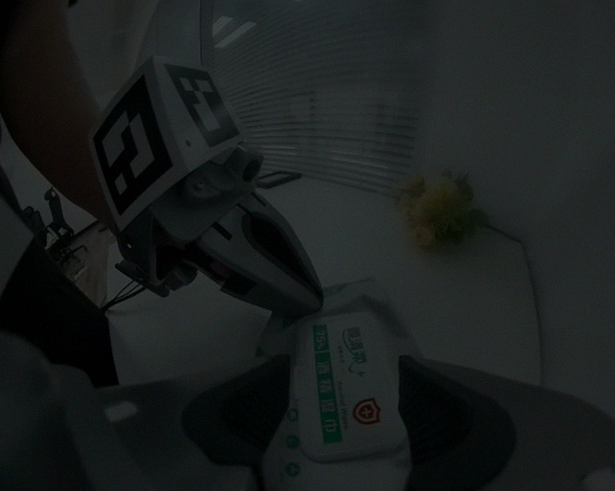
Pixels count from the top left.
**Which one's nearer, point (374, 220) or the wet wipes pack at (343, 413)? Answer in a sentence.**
The wet wipes pack at (343, 413) sits closer.

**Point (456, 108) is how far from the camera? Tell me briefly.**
Looks like 27.9 cm.

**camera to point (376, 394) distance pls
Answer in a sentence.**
That's 9.0 cm.

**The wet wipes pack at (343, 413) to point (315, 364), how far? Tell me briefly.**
Just about 3.6 cm.

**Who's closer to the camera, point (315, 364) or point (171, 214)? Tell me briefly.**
Point (171, 214), by the look of it.

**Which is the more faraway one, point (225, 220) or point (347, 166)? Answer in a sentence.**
I'd go with point (347, 166).

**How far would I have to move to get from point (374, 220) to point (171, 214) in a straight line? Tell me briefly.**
Somewhere around 35.9 cm.

